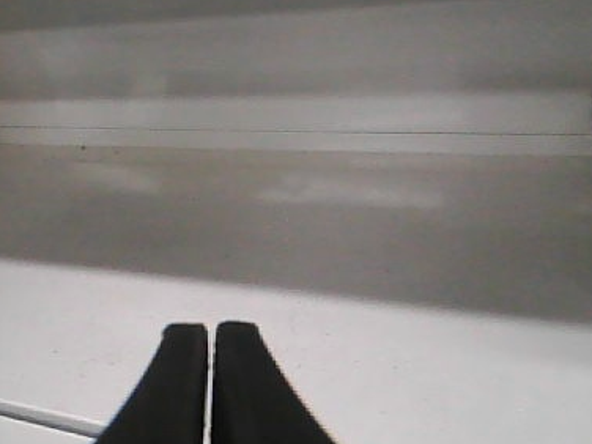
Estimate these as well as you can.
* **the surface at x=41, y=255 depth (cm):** 60.5
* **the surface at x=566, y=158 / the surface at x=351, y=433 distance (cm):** 31.1
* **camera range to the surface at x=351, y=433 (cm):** 39.4
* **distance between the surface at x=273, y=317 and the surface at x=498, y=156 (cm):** 24.1
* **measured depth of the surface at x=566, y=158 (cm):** 60.3
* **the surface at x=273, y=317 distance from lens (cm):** 49.0
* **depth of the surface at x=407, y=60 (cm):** 61.0
